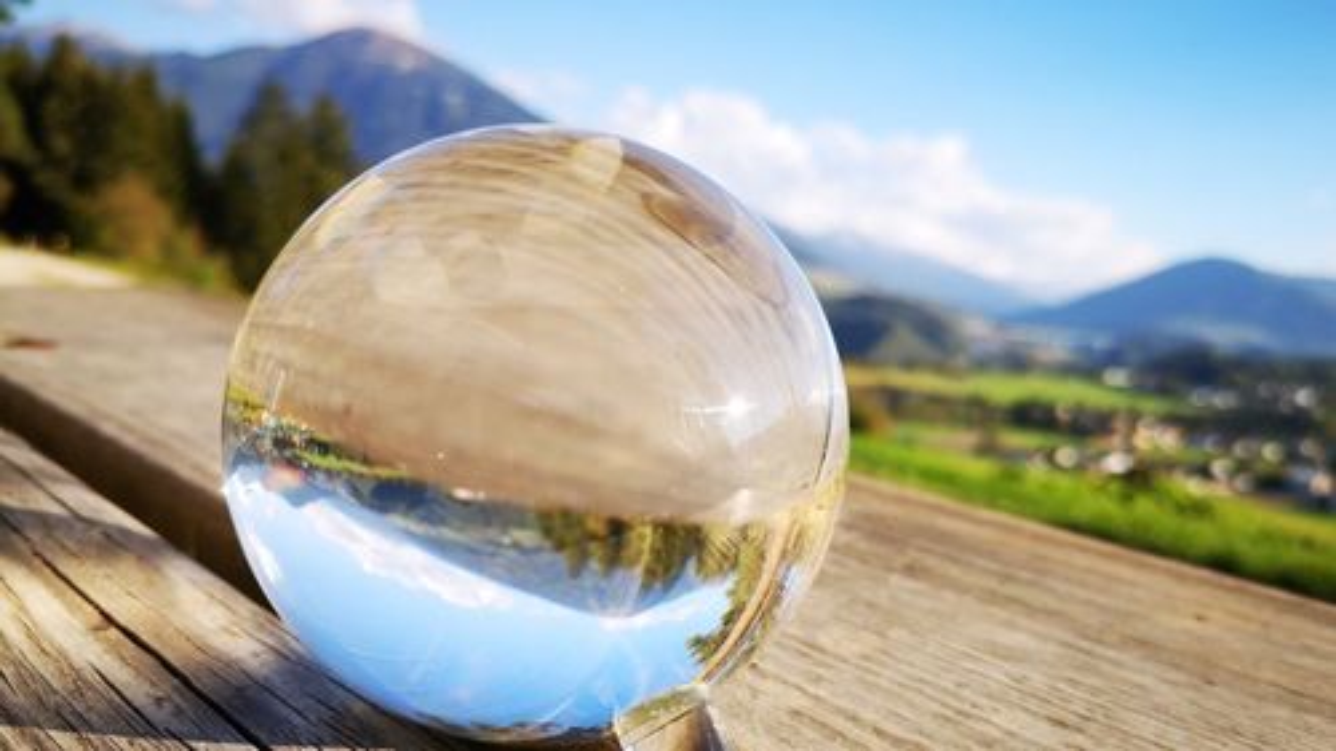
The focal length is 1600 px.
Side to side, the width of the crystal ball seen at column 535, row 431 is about 3.1 in.
